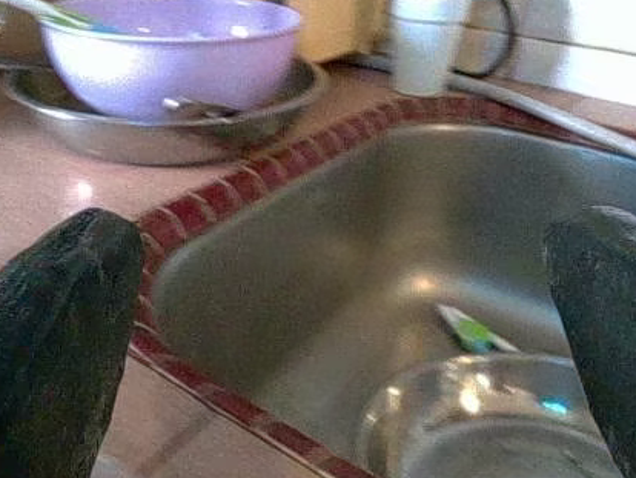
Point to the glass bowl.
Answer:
(506,446)

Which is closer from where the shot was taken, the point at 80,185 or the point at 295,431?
the point at 295,431

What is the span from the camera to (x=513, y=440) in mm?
321

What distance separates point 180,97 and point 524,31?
1.001 ft

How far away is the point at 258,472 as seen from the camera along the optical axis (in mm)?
161

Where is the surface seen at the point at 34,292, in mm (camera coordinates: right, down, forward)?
(-31, 6, 68)

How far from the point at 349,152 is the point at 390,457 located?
174 millimetres

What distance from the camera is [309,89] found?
0.341 meters

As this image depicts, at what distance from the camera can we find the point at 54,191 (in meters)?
0.278

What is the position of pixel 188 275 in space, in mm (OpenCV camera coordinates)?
(-56, 15, 266)

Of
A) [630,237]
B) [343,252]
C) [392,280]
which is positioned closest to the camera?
[630,237]

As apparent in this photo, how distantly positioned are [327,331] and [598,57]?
285 millimetres

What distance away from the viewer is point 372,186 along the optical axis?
1.330 feet

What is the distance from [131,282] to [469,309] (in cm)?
39.4

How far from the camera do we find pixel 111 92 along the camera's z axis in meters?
0.300

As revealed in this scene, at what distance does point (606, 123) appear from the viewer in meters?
0.416

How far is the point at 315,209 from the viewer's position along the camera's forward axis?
35.8 centimetres

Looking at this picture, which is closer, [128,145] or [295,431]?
[295,431]
